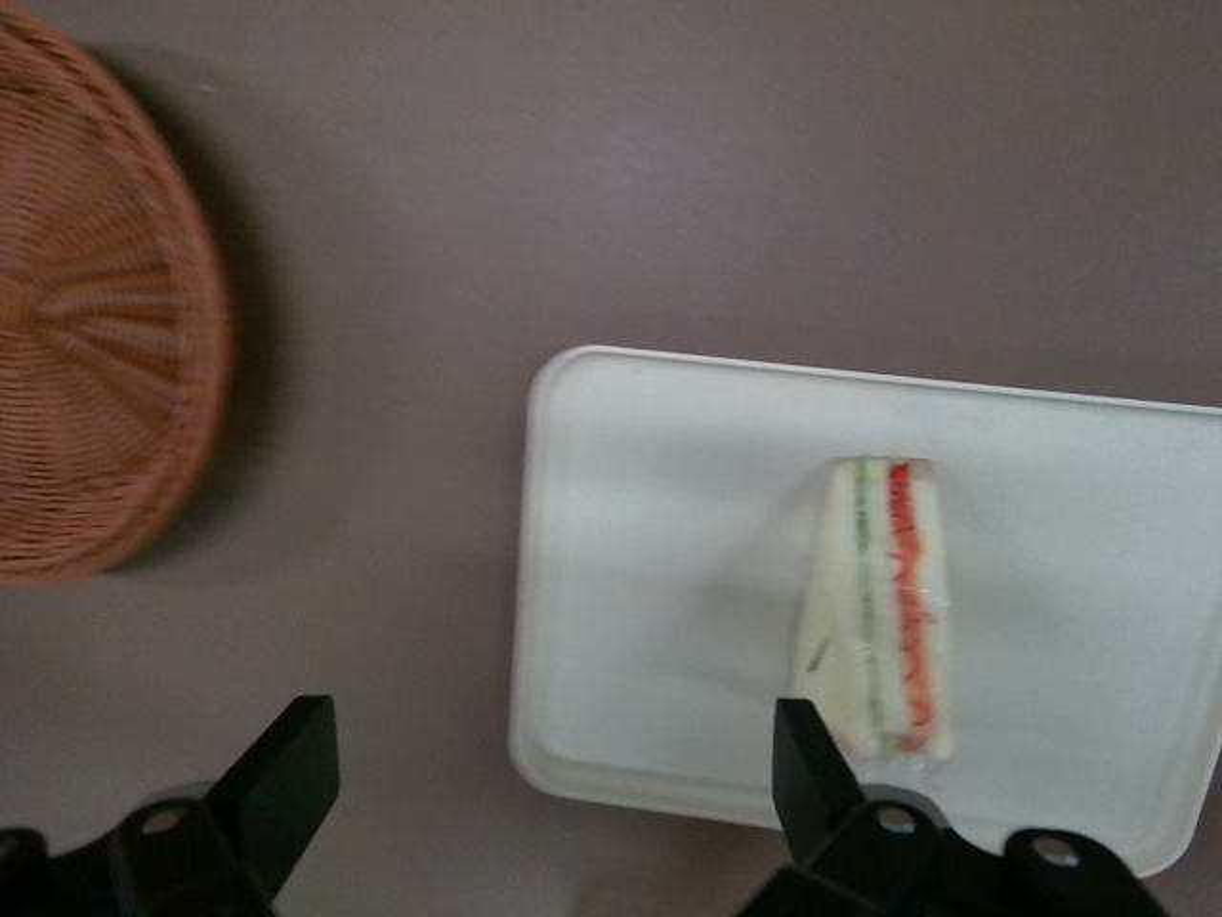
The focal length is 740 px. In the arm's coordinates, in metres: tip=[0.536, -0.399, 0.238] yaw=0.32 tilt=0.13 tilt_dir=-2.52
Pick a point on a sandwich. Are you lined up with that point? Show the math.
Sandwich: at (886, 614)
Where the gripper would land: (644, 477)
Error right in the picture: about 0.111 m
Error up in the picture: about -0.042 m
Picture right, in the arm's axes = (cos(yaw), sin(yaw)) = (cos(0.32), sin(0.32)) = (0.949, 0.315)
Picture up, in the arm's axes = (-sin(yaw), cos(yaw)) = (-0.315, 0.949)
Move = error right * picture right + error up * picture up = 0.111 * (0.949, 0.315) + (-0.042) * (-0.315, 0.949) = (0.119, -0.005) m
Target = tip + move = (0.536, -0.399) + (0.119, -0.005) = (0.655, -0.404) m
Length of the move = sqrt(0.119^2 + (-0.005)^2) = 0.119 m
Lined up (within 0.02 m)? 0.119 >= 0.02, so no
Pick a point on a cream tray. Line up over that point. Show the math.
Cream tray: at (671, 574)
Where the gripper would land: (644, 477)
Error right in the picture: about 0.015 m
Error up in the picture: about -0.054 m
Picture right, in the arm's axes = (cos(yaw), sin(yaw)) = (cos(0.32), sin(0.32)) = (0.949, 0.315)
Picture up, in the arm's axes = (-sin(yaw), cos(yaw)) = (-0.315, 0.949)
Move = error right * picture right + error up * picture up = 0.015 * (0.949, 0.315) + (-0.054) * (-0.315, 0.949) = (0.031, -0.047) m
Target = tip + move = (0.536, -0.399) + (0.031, -0.047) = (0.567, -0.446) m
Length of the move = sqrt(0.031^2 + (-0.047)^2) = 0.056 m
Lined up already (within 0.02 m)? 0.056 >= 0.02, so no
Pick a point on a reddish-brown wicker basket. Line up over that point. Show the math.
Reddish-brown wicker basket: at (98, 327)
Where the gripper would land: (644, 477)
Error right in the picture: about -0.295 m
Error up in the picture: about 0.080 m
Picture right, in the arm's axes = (cos(yaw), sin(yaw)) = (cos(0.32), sin(0.32)) = (0.949, 0.315)
Picture up, in the arm's axes = (-sin(yaw), cos(yaw)) = (-0.315, 0.949)
Move = error right * picture right + error up * picture up = -0.295 * (0.949, 0.315) + 0.080 * (-0.315, 0.949) = (-0.305, -0.017) m
Target = tip + move = (0.536, -0.399) + (-0.305, -0.017) = (0.231, -0.416) m
Length of the move = sqrt((-0.305)^2 + (-0.017)^2) = 0.305 m
Lined up already (within 0.02 m)? 0.305 >= 0.02, so no
